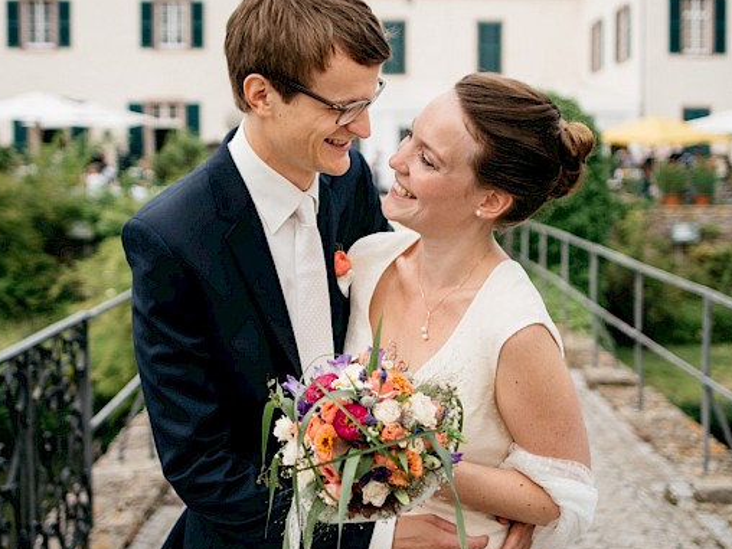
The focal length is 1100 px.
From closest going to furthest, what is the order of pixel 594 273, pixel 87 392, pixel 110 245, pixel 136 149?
1. pixel 87 392
2. pixel 594 273
3. pixel 110 245
4. pixel 136 149

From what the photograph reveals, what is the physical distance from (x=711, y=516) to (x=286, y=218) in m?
4.20

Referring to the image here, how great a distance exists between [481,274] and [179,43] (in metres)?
29.1

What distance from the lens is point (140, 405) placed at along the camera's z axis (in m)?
9.14

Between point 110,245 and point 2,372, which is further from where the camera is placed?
point 110,245

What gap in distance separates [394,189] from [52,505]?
3.34 m

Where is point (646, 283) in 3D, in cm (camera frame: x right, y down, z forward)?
(420, 13, 1652)

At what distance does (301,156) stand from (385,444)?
25.8 inches

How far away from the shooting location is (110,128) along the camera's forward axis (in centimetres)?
2816

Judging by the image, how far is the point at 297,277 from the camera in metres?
2.24

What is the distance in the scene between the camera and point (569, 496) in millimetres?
2135

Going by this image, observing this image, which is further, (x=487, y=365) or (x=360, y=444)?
(x=487, y=365)

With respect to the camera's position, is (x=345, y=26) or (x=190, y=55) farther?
(x=190, y=55)

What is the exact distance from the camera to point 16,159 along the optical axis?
18.7m

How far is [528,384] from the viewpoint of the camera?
213 cm

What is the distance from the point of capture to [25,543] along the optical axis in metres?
4.42

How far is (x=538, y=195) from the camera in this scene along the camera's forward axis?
7.55 ft

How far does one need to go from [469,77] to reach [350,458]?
922 mm

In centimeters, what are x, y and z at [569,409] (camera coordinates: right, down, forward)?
(39, 26, 213)

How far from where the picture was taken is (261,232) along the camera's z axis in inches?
86.2

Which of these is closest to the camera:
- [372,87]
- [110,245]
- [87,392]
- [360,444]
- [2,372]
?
[360,444]

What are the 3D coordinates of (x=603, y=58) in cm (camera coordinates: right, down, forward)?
(688, -628, 3176)

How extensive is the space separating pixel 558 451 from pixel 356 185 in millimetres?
806
